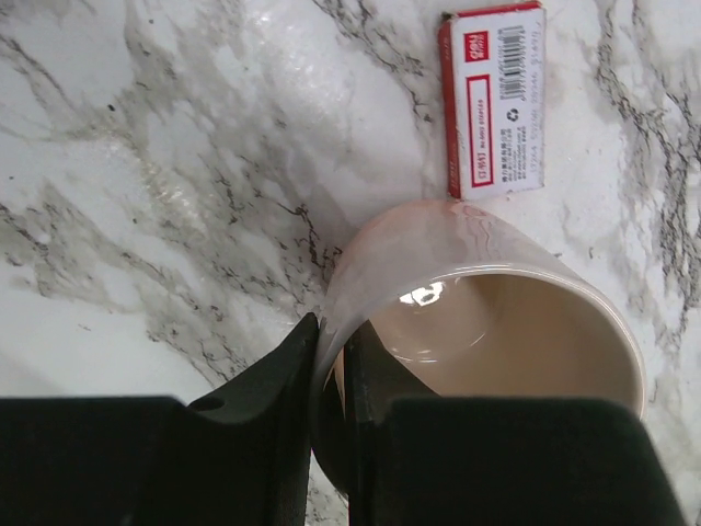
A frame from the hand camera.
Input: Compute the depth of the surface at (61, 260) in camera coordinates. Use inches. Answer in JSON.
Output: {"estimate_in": 7}
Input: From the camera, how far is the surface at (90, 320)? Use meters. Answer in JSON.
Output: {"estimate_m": 0.18}
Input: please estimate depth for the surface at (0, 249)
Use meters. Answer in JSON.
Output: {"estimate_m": 0.17}
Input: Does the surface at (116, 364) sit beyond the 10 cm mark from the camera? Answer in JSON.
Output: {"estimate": true}
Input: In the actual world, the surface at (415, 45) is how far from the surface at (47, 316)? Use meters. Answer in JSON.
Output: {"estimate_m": 0.19}
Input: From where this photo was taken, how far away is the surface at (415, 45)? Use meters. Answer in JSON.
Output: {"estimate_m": 0.17}
